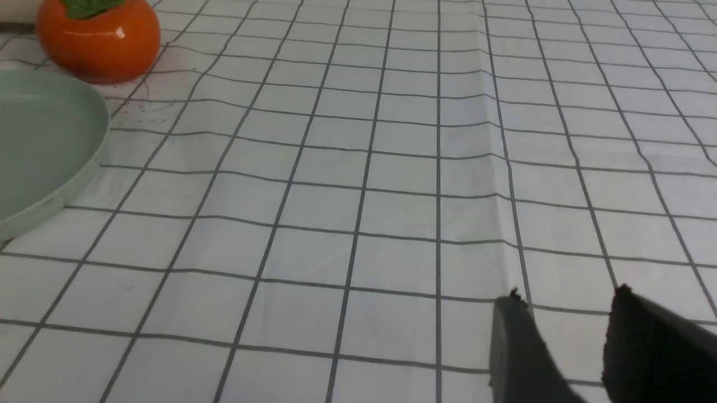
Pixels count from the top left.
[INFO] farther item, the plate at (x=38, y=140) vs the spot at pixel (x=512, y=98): the spot at pixel (x=512, y=98)
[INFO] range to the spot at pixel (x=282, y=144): 35.5 cm
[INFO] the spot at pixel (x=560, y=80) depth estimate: 42.9 cm
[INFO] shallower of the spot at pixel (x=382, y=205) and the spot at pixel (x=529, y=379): the spot at pixel (x=529, y=379)
